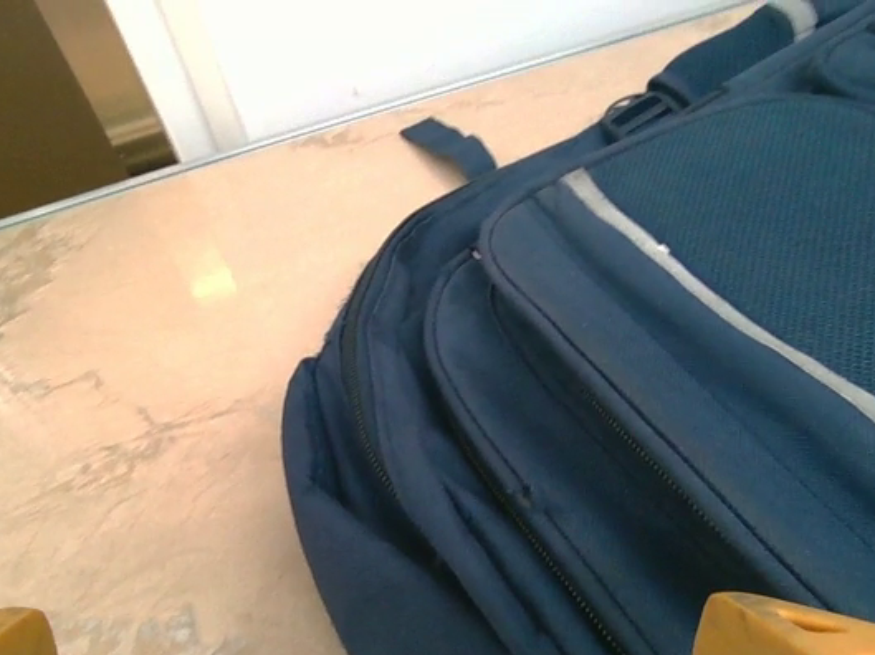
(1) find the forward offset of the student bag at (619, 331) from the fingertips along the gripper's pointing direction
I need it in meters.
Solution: 0.113
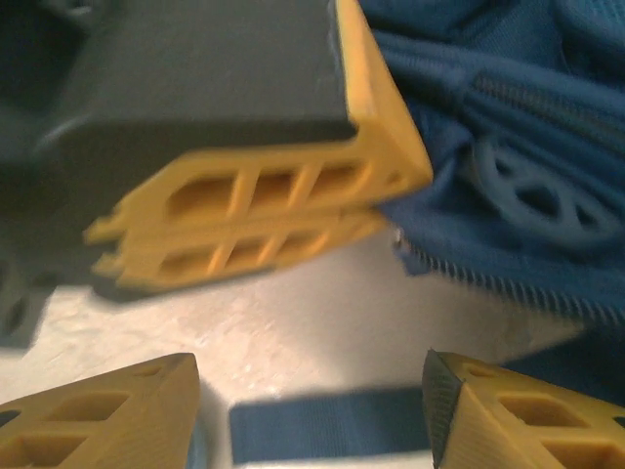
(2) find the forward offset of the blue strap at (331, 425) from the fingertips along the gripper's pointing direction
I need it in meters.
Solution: 0.040
